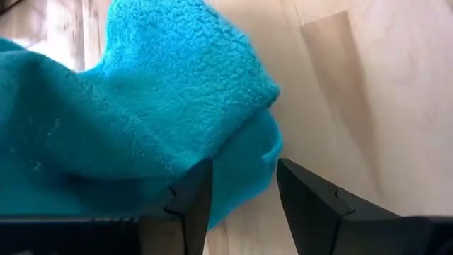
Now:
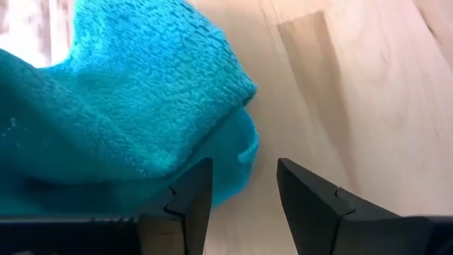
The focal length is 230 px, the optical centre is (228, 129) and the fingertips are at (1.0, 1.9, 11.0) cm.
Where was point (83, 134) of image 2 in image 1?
[118, 134]
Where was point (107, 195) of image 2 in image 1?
[138, 192]
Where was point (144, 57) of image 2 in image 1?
[172, 61]
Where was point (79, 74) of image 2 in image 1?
[111, 78]
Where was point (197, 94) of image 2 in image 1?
[223, 97]
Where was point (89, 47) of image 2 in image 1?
[120, 52]
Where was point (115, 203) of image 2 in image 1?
[145, 199]
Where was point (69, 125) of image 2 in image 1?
[105, 126]
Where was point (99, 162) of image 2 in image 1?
[131, 160]
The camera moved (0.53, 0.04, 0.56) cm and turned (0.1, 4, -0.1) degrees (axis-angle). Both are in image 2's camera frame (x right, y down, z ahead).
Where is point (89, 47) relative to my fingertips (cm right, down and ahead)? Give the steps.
In image 1: (120, 52)
Lens distortion: small, but the point shifts too little to triangulate reliably
Depth by eye ≈ 13.7 cm
Right of the camera ≈ -8.4 cm
Down from the camera ≈ -5.0 cm
From the fingertips = (right, down, depth) - fingertips = (-8.4, -5.0, 13.7) - (1.0, 1.9, 11.0) = (-9.4, -6.9, 2.7) cm
If I closed now, would that point be between the fingertips? no
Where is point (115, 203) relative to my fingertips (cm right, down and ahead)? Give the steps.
In image 1: (145, 199)
Lens distortion: small, but the point shifts too little to triangulate reliably
Depth by eye ≈ 11.6 cm
Right of the camera = (x - centre x) · depth / focal length = (115 - 228) · 11.6 / 230 = -5.7 cm
Down from the camera = (y - centre y) · depth / focal length = (203 - 129) · 11.6 / 230 = 3.7 cm
From the fingertips = (right, down, depth) - fingertips = (-5.7, 3.7, 11.6) - (1.0, 1.9, 11.0) = (-6.7, 1.8, 0.6) cm
If I closed now, would that point be between the fingertips? no
